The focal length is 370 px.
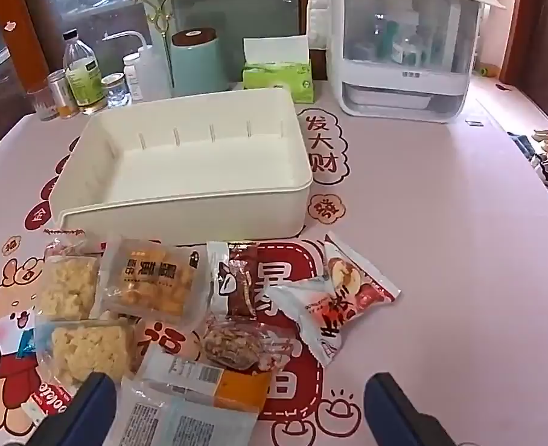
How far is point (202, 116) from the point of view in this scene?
0.560 m

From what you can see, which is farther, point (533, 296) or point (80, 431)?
point (533, 296)

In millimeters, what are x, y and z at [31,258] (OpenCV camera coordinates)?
(-338, 40, 434)

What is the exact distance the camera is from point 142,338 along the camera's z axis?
1.150 ft

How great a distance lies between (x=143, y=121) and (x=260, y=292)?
0.348 meters

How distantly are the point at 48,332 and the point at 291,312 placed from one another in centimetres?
24.3

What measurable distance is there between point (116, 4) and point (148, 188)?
46.9 cm

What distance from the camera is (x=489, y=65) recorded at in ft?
8.593

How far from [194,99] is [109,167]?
0.571 feet

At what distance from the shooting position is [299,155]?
45.7 cm

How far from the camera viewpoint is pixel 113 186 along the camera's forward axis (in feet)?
1.720

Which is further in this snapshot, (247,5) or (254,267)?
(247,5)

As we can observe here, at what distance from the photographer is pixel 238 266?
365mm

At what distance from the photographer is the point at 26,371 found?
31.8 cm

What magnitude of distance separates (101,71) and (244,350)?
742 mm

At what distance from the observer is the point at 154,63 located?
653 millimetres

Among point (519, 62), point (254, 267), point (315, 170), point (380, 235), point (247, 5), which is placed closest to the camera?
point (254, 267)

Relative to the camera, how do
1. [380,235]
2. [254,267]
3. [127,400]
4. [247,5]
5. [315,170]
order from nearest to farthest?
1. [127,400]
2. [254,267]
3. [380,235]
4. [315,170]
5. [247,5]

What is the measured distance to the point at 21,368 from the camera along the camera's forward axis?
0.320m

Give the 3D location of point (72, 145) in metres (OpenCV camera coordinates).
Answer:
(-0.386, -0.164, 0.634)

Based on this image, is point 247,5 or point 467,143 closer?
point 467,143

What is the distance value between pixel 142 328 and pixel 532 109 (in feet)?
10.288

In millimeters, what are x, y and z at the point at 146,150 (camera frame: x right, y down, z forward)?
(-208, -126, 584)
